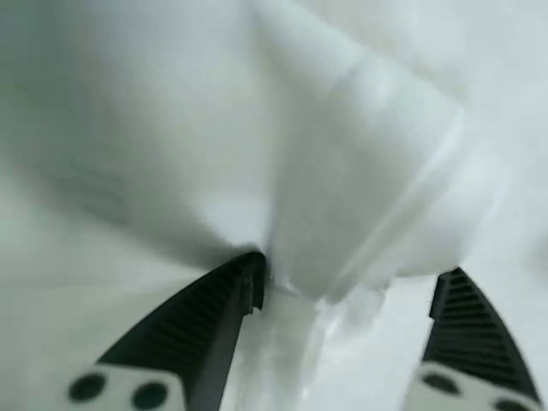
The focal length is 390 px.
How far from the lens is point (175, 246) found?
0.12 m

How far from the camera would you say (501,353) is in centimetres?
8.3

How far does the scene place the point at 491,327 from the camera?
0.296 ft

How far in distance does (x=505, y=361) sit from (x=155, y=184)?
0.09 meters

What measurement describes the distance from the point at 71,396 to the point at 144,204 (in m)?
0.05

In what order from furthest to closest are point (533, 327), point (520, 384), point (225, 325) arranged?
point (533, 327) > point (225, 325) > point (520, 384)

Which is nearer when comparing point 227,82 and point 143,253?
point 227,82

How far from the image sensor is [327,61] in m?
0.08

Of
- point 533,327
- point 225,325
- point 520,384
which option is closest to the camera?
point 520,384

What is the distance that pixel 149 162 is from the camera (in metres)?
0.10

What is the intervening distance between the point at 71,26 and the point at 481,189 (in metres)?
0.10

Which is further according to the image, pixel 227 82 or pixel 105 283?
pixel 105 283

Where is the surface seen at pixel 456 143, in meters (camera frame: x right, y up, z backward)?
(0.040, 0.014, -0.088)

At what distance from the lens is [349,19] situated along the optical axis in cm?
7.4

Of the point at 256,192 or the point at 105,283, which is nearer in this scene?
the point at 256,192

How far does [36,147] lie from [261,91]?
6.0 centimetres

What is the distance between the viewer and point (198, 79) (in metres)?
0.08

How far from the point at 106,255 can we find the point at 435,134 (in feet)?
0.33

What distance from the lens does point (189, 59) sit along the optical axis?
3.15 inches

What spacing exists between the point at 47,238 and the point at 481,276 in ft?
0.42

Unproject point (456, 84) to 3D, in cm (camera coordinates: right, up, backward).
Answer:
(3.5, 2.5, -7.9)

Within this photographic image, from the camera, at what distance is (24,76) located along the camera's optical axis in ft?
0.28

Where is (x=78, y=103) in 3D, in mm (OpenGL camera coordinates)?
(-47, 24, -89)
